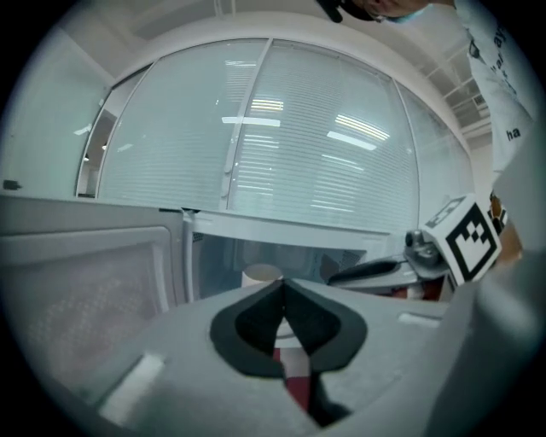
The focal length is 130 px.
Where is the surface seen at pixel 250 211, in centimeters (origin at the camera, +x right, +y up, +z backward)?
(-11.0, 2.9, -53.8)

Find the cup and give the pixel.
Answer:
(262,276)

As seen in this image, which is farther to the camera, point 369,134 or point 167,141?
point 369,134

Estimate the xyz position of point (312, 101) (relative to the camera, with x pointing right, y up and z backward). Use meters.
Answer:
(0.201, 0.647, -0.552)

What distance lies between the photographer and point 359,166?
0.573 m

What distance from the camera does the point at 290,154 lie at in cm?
54.9

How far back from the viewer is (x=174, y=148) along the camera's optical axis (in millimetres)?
502

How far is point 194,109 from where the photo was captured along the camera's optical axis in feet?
1.651

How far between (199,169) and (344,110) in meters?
0.847

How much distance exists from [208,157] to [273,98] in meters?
0.463

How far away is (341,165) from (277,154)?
12.44 inches

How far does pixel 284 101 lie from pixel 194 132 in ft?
1.604

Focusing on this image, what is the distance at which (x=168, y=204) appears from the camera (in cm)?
50.6

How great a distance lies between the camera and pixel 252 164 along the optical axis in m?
0.537

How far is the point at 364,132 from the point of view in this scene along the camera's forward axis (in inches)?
22.62

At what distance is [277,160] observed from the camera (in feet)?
1.788
